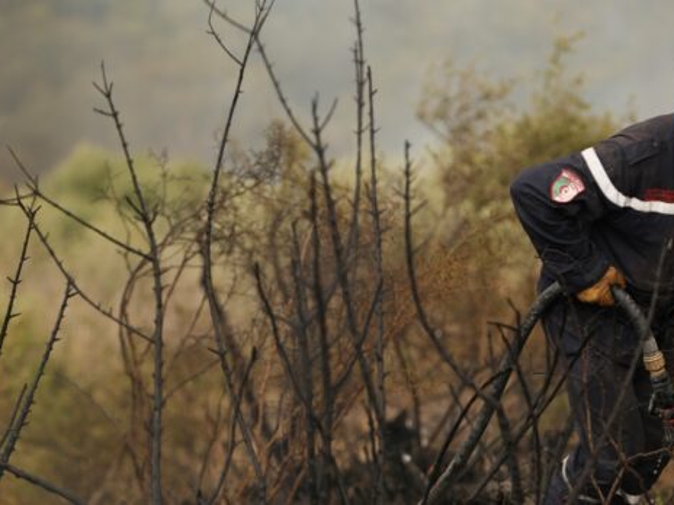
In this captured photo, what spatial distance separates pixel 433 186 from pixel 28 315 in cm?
532

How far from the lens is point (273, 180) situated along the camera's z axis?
737 cm

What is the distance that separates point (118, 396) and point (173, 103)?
96.4 feet

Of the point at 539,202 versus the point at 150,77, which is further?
the point at 150,77

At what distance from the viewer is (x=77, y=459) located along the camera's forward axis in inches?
483

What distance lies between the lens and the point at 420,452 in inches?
282

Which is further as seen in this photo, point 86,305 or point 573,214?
point 86,305

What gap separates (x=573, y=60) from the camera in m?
10.5

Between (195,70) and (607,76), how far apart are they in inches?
1255

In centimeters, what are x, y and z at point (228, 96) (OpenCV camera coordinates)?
(-310, -448, 4070)

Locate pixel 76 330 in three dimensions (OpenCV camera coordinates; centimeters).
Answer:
(-264, 79, 1447)

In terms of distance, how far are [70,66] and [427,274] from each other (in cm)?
3949

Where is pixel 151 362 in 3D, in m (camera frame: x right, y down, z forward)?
(-1.53, 0.91, 11.77)

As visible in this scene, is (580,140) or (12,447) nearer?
(12,447)

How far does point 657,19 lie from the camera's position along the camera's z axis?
20647mm

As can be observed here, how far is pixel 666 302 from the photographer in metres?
4.68

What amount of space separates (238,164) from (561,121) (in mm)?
3664

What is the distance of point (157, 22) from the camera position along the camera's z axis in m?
43.5

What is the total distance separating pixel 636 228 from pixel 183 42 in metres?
38.8

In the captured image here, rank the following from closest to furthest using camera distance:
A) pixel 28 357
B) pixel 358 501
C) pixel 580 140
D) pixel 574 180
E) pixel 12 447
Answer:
pixel 12 447 < pixel 574 180 < pixel 358 501 < pixel 580 140 < pixel 28 357

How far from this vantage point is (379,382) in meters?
3.62

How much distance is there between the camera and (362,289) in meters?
7.01

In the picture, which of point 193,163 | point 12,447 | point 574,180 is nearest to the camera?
point 12,447
